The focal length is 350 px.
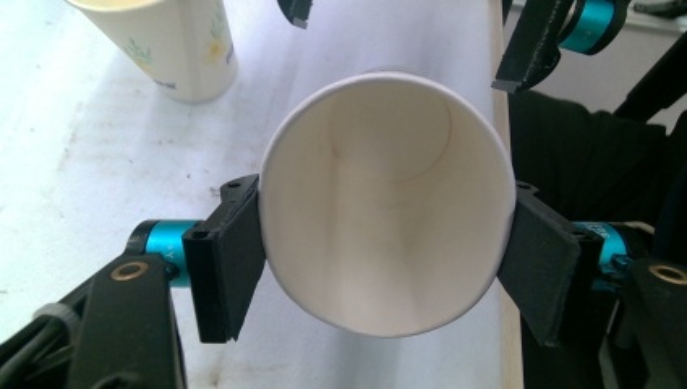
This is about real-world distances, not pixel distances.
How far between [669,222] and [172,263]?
0.298m

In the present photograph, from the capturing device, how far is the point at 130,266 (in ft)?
0.233

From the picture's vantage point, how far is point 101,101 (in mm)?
227

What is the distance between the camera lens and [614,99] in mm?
897

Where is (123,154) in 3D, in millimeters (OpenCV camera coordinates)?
(-135, -24, 214)

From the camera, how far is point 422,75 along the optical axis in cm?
23.5

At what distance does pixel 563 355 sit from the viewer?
25.8 cm

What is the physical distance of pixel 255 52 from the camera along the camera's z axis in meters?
0.241

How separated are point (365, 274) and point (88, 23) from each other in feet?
0.902

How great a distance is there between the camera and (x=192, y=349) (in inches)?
6.99

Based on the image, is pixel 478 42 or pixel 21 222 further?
pixel 478 42

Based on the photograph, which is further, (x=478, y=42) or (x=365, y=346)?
(x=478, y=42)

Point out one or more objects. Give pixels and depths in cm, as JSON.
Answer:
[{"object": "cup", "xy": [388, 201], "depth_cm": 15.0}]

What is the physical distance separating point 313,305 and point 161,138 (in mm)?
174

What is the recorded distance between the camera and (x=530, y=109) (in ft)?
1.078

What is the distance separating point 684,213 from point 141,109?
0.357m

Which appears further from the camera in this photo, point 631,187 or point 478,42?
point 631,187

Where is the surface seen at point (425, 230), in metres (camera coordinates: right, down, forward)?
(0.030, 0.013, 0.129)
